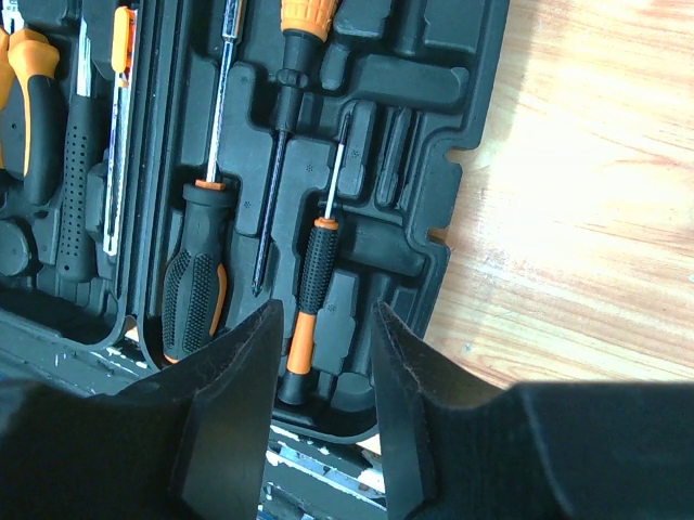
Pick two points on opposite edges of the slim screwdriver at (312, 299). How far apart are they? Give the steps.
Real span ≈ 14.1 cm
Endpoints: (291, 404), (349, 115)
Span in the image = √((349 − 291)² + (404 − 115)²) = 295 px
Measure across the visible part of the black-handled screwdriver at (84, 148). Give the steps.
Real span ≈ 12.0 cm
Endpoints: (74, 281), (91, 66)
Span in the image = √((91 − 74)² + (281 − 66)²) = 216 px
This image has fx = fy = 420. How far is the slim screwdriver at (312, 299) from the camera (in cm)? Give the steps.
Distance from the camera = focal length × real span ÷ span in the image = 420 × 14.1 ÷ 295 = 20.1 cm
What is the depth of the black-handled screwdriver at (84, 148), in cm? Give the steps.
Distance from the camera = focal length × real span ÷ span in the image = 420 × 12.0 ÷ 216 = 23.3 cm
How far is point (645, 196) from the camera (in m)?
0.18
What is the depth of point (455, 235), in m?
0.20
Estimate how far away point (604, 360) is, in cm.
19.5
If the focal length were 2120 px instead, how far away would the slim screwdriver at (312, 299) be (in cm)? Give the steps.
Distance from the camera = focal length × real span ÷ span in the image = 2120 × 14.1 ÷ 295 = 101.3 cm
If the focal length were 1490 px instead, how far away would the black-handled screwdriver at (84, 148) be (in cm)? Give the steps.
Distance from the camera = focal length × real span ÷ span in the image = 1490 × 12.0 ÷ 216 = 82.8 cm
